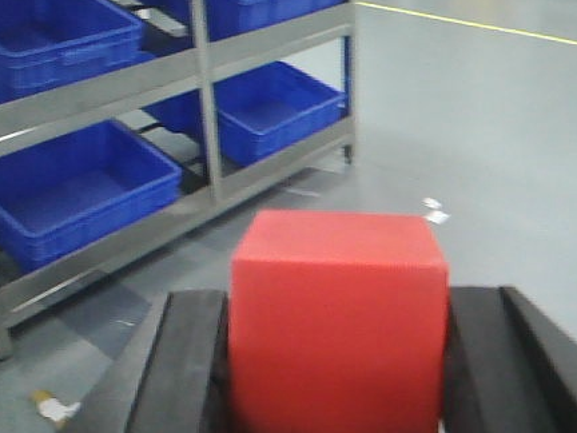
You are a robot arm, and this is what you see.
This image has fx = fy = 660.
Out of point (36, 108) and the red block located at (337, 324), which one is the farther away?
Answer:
point (36, 108)
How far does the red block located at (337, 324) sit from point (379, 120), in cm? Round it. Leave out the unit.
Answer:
264
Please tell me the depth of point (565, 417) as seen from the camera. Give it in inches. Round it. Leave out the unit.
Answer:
3
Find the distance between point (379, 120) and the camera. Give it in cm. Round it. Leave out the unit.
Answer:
268
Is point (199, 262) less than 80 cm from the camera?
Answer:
no
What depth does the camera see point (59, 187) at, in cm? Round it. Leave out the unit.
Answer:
190
